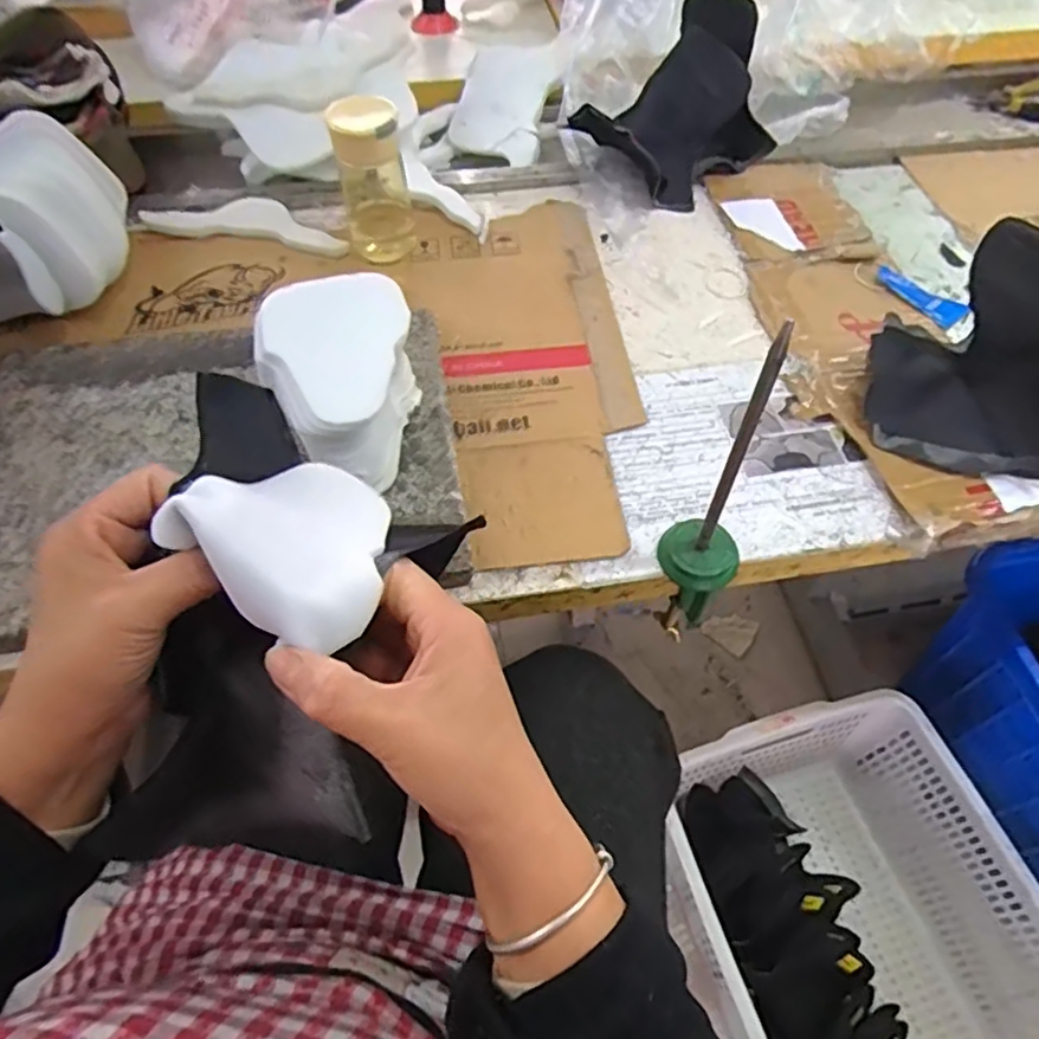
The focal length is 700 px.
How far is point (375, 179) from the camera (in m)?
0.689
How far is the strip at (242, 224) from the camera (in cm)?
79.4
